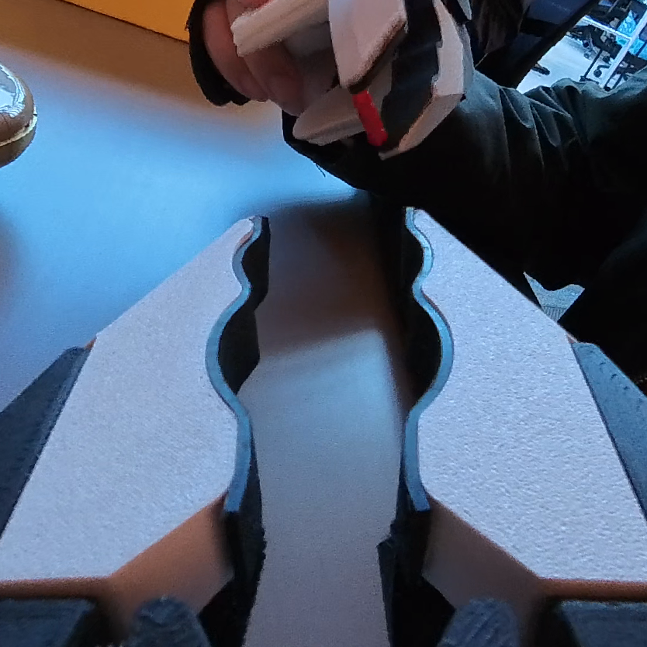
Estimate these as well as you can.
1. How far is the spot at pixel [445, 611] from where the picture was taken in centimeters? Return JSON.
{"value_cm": 22.4}
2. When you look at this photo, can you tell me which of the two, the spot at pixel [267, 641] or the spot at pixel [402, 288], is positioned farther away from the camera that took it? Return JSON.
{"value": "spot at pixel [402, 288]"}
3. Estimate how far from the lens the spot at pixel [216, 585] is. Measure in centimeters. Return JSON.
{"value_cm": 8.0}
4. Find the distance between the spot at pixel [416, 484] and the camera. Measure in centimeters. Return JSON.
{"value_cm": 7.4}
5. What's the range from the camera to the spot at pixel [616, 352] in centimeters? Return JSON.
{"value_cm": 38.1}
